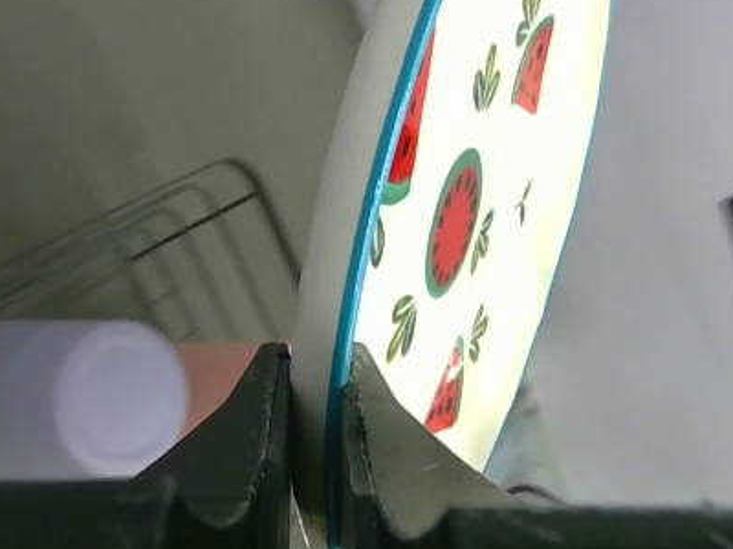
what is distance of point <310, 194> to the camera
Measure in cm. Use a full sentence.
Point <310, 194> appears at a camera distance of 62.6 cm.
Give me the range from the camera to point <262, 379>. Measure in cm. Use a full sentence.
Seen from the camera, point <262, 379> lies at a depth of 11.8 cm.
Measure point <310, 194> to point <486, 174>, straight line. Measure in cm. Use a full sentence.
The vector from point <310, 194> to point <486, 174> has a length of 42.6 cm.
